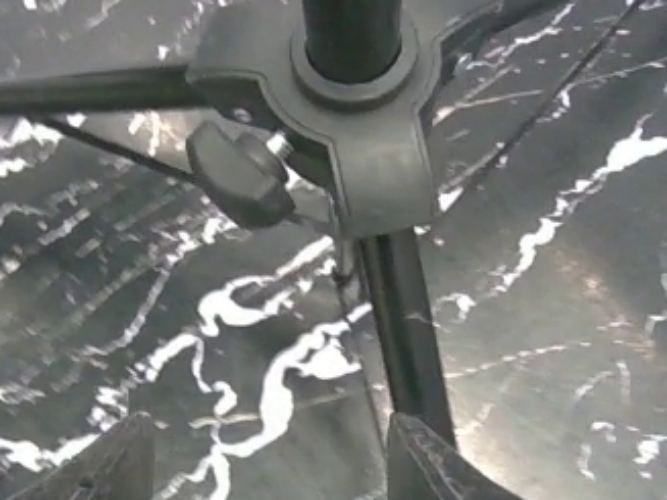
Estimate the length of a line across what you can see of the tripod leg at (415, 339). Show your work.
Real span: about 1.3 cm
Opposite edges: (382, 347), (436, 335)
Span in the image = sqrt((436 - 382)^2 + (347 - 335)^2) = 55 px
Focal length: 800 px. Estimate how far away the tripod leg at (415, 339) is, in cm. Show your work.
Distance from the camera = focal length * real span / span in the image = 800 * 1.3 / 55 = 18.9 cm
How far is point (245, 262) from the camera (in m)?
0.340
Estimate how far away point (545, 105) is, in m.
0.340
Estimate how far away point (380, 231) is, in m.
0.162
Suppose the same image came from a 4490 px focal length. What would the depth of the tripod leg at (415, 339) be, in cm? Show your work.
Distance from the camera = focal length * real span / span in the image = 4490 * 1.3 / 55 = 106.1 cm
